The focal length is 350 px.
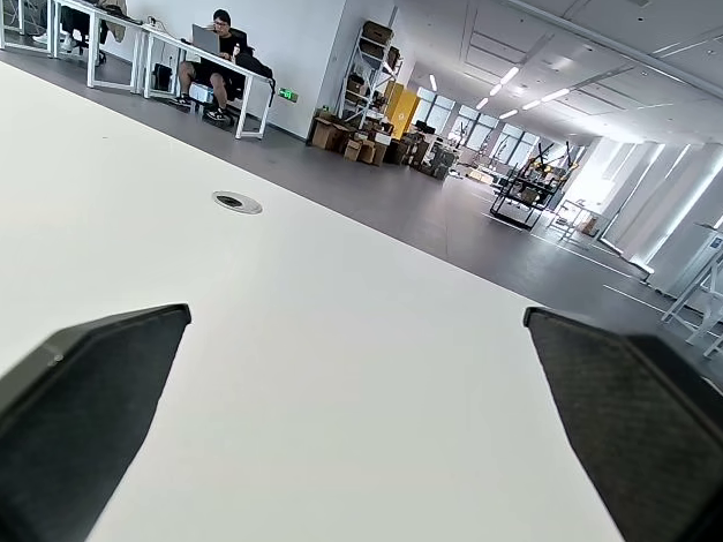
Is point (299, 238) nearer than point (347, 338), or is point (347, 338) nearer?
point (347, 338)

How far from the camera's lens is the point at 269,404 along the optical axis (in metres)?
0.18

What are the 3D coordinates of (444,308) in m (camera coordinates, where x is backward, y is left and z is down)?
(-0.381, -0.091, 0.041)

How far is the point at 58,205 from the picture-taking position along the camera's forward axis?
0.934 feet

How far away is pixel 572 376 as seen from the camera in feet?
0.26

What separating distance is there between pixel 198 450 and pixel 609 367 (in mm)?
155

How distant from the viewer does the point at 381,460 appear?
0.18m

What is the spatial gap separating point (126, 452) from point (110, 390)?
0.61 inches

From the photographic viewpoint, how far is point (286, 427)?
0.574ft

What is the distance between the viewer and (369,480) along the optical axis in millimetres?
166

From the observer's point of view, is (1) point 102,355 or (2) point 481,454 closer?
(1) point 102,355

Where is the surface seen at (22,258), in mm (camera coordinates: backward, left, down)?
(-218, 213, -8)

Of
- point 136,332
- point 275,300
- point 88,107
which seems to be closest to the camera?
point 136,332

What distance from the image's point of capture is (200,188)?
16.89 inches

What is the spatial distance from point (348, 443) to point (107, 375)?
14.2 cm

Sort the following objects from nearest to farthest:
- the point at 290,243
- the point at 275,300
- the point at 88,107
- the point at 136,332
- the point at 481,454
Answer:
the point at 136,332 → the point at 481,454 → the point at 275,300 → the point at 290,243 → the point at 88,107

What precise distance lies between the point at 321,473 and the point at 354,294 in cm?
18.6

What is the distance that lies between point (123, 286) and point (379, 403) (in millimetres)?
182

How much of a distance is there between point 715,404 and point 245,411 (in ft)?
0.57

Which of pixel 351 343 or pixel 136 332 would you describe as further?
pixel 351 343

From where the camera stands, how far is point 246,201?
450 millimetres

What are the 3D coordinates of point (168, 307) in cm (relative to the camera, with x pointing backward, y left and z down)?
(-9.1, 5.0, 1.0)

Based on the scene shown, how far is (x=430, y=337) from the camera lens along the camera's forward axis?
31.0cm
